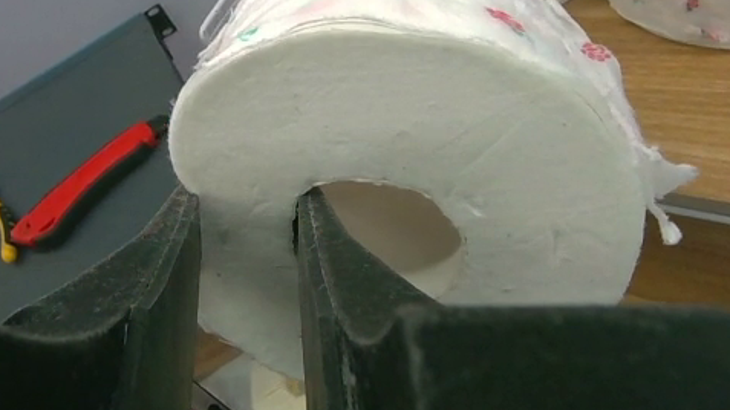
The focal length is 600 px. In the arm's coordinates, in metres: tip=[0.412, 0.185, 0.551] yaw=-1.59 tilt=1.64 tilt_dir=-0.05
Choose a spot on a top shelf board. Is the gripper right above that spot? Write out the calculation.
Top shelf board: at (703, 103)
Where the gripper would land: (253, 200)
Gap right in the image ≈ 0.148 m
Gap up in the image ≈ 0.085 m
Image right, in the arm's axes = (cos(yaw), sin(yaw)) = (cos(-1.59), sin(-1.59)) = (-0.019, -1.000)
Image up, in the arm's axes = (-sin(yaw), cos(yaw)) = (1.000, -0.019)
Move = gap right × image right + gap up × image up = 0.148 × (-0.019, -1.000) + 0.085 × (1.000, -0.019) = (0.082, -0.150) m
New position = tip + move = (0.412, 0.185) + (0.082, -0.150) = (0.494, 0.035) m
Distance to move = √(0.082² + (-0.150)²) = 0.171 m
Lined up (within 0.02 m)? 0.171 ≥ 0.02, so no
